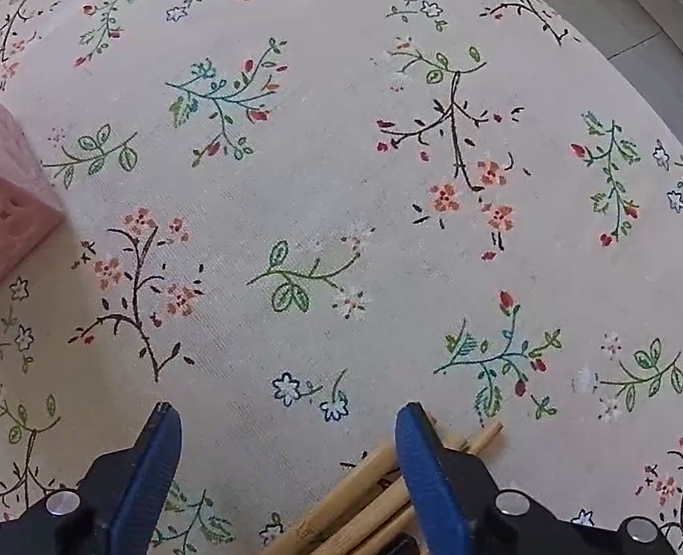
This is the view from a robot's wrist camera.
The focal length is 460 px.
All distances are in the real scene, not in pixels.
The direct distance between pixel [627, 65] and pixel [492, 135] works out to 0.509 metres.
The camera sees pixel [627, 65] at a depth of 0.475 metres.
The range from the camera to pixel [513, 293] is 0.144 metres.
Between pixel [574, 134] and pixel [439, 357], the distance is 0.100 metres.
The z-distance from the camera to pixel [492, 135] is 0.154 metres.
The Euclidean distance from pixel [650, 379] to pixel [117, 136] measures 0.214 metres.
